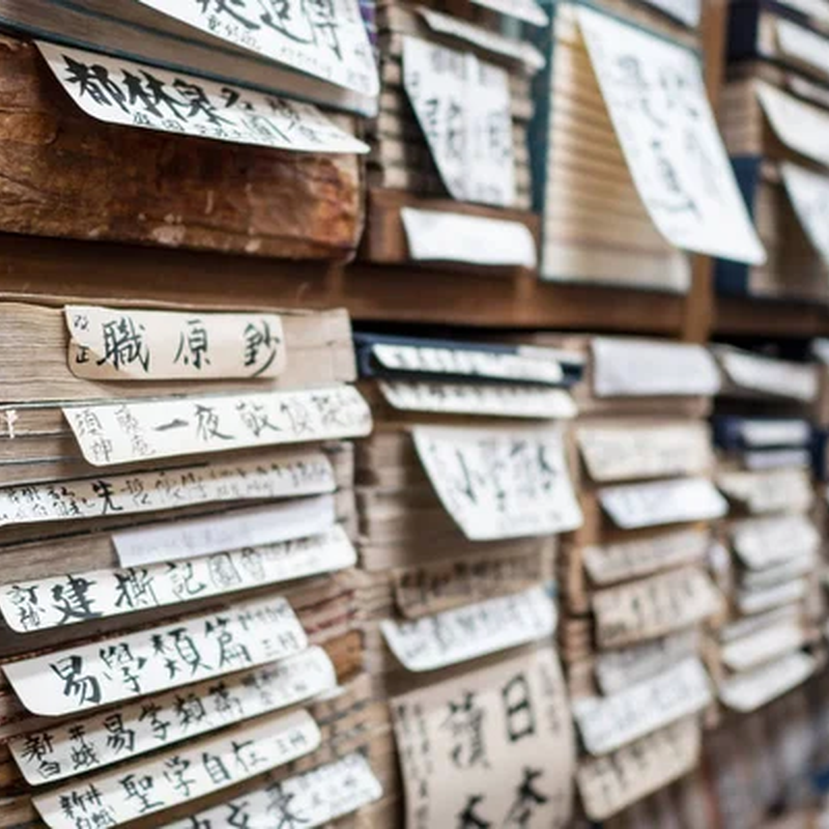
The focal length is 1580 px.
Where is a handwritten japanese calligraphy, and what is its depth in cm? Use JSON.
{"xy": [166, 718], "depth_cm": 70.4}
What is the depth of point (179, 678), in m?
0.70
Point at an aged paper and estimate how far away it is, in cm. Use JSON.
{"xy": [173, 345], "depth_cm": 69.6}
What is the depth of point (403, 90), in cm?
80.8
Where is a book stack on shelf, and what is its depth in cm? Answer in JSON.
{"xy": [765, 529], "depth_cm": 115.3}
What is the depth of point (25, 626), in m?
0.65
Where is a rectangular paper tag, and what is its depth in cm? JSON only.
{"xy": [189, 104], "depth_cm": 68.5}
